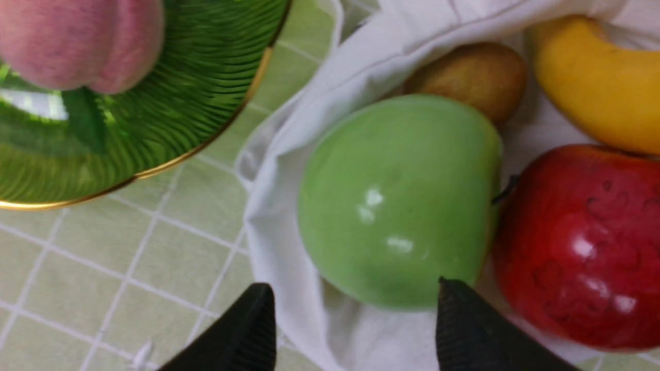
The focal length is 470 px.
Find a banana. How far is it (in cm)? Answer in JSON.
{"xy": [593, 87], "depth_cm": 18.4}
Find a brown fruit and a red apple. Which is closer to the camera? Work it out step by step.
Brown fruit: at (469, 78), depth ≈ 20.3 cm
Red apple: at (577, 242), depth ≈ 16.6 cm
Comparison: 16.6 < 20.3
Closer: red apple
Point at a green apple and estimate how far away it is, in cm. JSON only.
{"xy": [397, 201], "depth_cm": 15.3}
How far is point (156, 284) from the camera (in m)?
0.278
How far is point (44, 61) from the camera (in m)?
0.207
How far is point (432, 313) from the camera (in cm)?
19.5
